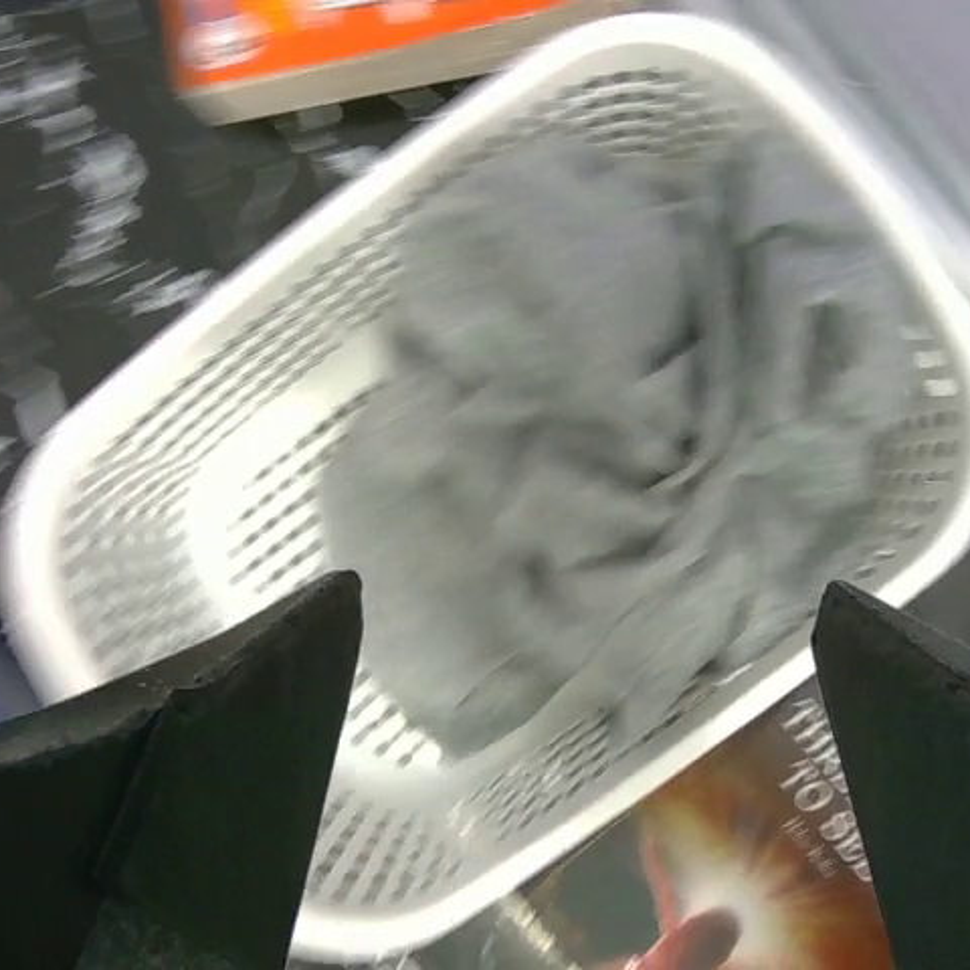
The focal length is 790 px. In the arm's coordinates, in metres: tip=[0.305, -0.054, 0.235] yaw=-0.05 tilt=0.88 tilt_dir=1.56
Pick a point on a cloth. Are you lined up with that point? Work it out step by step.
Cloth: pixel (603, 486)
Going straight down, the gripper lands at: (603, 556)
Error right in the image ≈ 0.001 m
Error up in the image ≈ 0.023 m
Image right, in the arm's axes = (cos(yaw), sin(yaw)) = (cos(-0.05), sin(-0.05)) = (0.999, -0.050)
Image up, in the arm's axes = (-sin(yaw), cos(yaw)) = (0.050, 0.999)
Move = error right * image right + error up * image up = 0.001 * (0.999, -0.050) + 0.023 * (0.050, 0.999) = (0.002, 0.023) m
Goal = tip + move = (0.305, -0.054) + (0.002, 0.023) = (0.307, -0.031) m
Length of the move = sqrt(0.002^2 + 0.023^2) = 0.023 m
Lined up (within 0.02 m)? 0.023 >= 0.02, so no
